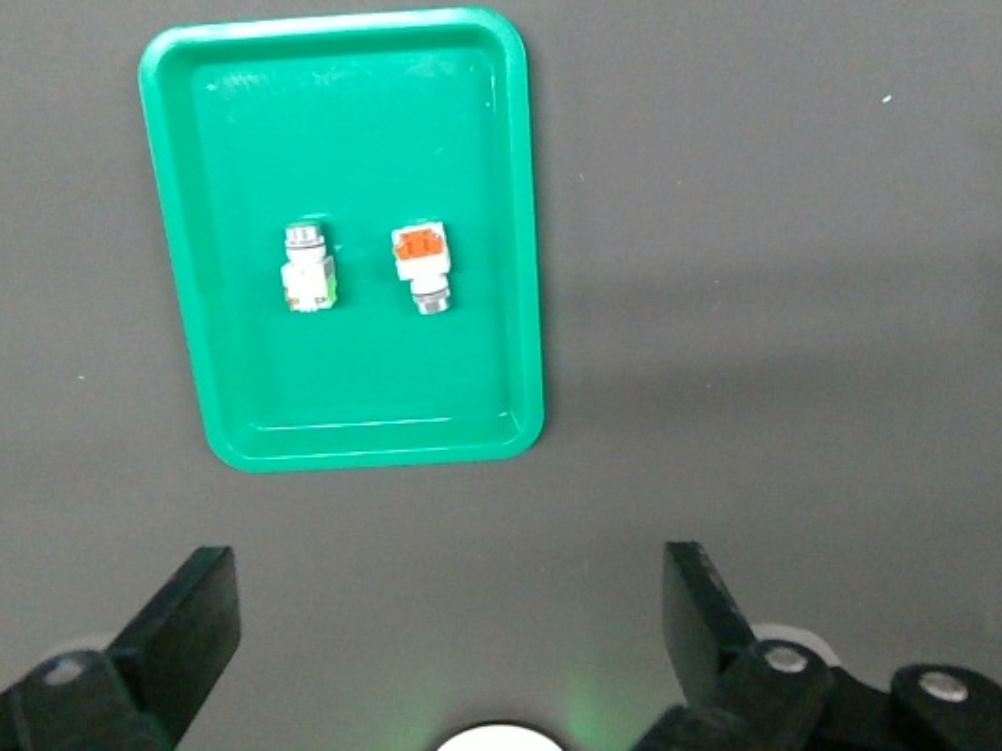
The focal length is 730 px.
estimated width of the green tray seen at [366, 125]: 26.2 cm
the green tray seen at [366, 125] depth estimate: 52.6 cm
